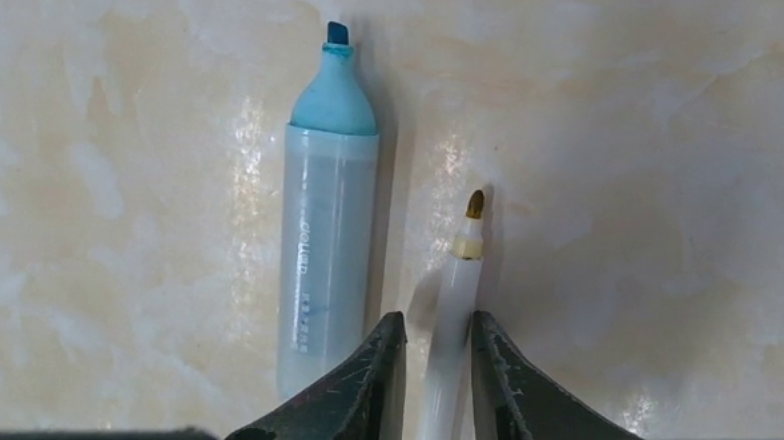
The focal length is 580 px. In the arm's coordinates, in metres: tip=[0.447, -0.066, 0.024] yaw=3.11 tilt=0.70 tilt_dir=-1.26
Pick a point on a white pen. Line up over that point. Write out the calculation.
White pen: pixel (465, 258)
Spot straight below the gripper: (440, 322)
Error right in the image ≈ 0.007 m
Error up in the image ≈ 0.018 m
Image right, in the arm's axes = (cos(yaw), sin(yaw)) = (cos(3.11), sin(3.11)) = (-1.000, 0.032)
Image up, in the arm's axes = (-sin(yaw), cos(yaw)) = (-0.032, -1.000)
Move = error right * image right + error up * image up = 0.007 * (-1.000, 0.032) + 0.018 * (-0.032, -1.000) = (-0.008, -0.018) m
New position = tip + move = (0.447, -0.066) + (-0.008, -0.018) = (0.439, -0.084) m
Distance to move = sqrt((-0.008)^2 + (-0.018)^2) = 0.01970 m
Lined up before the move (within 0.02 m)? 0.01970 < 0.02, so yes
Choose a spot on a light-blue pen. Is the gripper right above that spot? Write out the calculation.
Light-blue pen: pixel (332, 129)
Spot straight below the gripper: (440, 322)
Error right in the image ≈ -0.024 m
Error up in the image ≈ 0.049 m
Image right, in the arm's axes = (cos(yaw), sin(yaw)) = (cos(3.11), sin(3.11)) = (-1.000, 0.032)
Image up, in the arm's axes = (-sin(yaw), cos(yaw)) = (-0.032, -1.000)
Move = error right * image right + error up * image up = -0.024 * (-1.000, 0.032) + 0.049 * (-0.032, -1.000) = (0.022, -0.050) m
New position = tip + move = (0.447, -0.066) + (0.022, -0.050) = (0.469, -0.116) m
Distance to move = sqrt(0.022^2 + (-0.050)^2) = 0.055 m
Lined up (within 0.02 m)? 0.055 >= 0.02, so no
